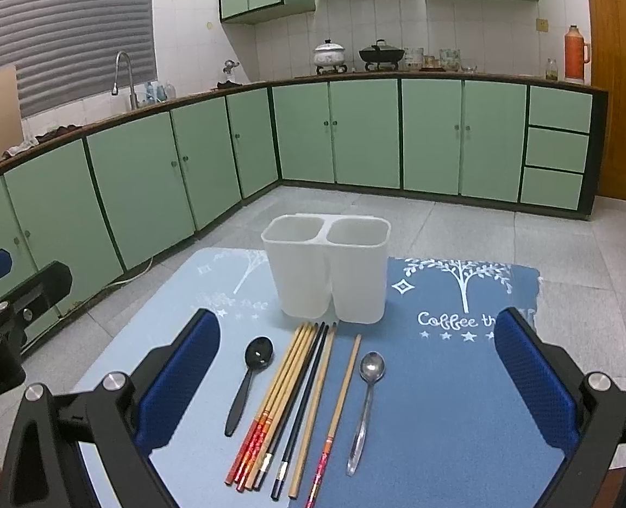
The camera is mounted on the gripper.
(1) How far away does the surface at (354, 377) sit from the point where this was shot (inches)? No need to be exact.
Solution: The depth is 14 inches.
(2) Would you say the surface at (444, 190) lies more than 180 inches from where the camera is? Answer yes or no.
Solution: no
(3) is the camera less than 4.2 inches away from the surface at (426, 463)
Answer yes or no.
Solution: no
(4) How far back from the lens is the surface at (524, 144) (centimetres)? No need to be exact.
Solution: Around 145 centimetres.
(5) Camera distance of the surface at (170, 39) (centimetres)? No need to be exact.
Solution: It's roughly 184 centimetres from the lens.
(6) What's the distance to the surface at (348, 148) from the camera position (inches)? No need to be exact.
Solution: Roughly 81 inches.
